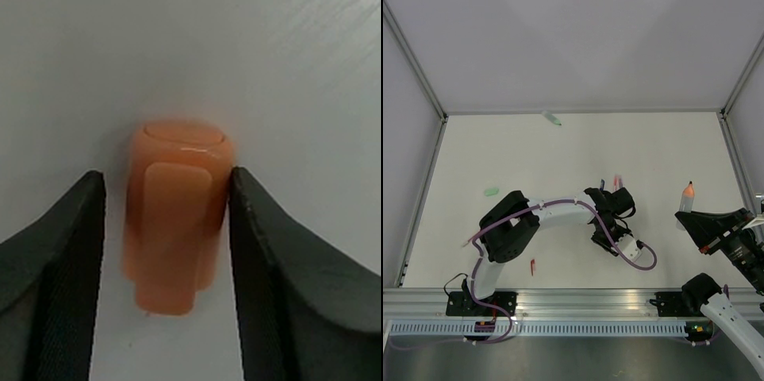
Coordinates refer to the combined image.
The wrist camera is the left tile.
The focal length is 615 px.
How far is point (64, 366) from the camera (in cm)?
9.0
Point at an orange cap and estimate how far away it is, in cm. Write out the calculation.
Position in the image: (177, 230)
Opposite edges: (163, 313), (185, 121)
Size in pixels = √((185 − 163)² + (313 − 121)²) = 193 px
Real size ≈ 4.6 cm
Depth = focal length × real size ÷ size in pixels = 615 × 4.6 ÷ 193 = 14.7 cm
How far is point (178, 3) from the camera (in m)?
0.14
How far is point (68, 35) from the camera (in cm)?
13.9
